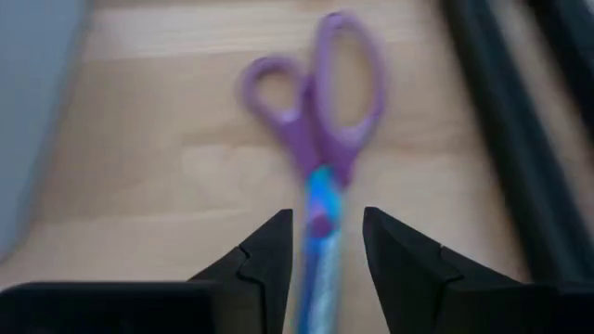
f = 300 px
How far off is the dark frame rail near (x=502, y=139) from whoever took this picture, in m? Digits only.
0.149
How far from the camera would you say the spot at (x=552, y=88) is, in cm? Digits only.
16.1
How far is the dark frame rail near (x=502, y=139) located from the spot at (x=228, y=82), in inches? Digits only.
5.8
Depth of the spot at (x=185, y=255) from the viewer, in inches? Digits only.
5.3
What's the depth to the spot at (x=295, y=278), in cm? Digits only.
13.2
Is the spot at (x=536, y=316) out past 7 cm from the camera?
No
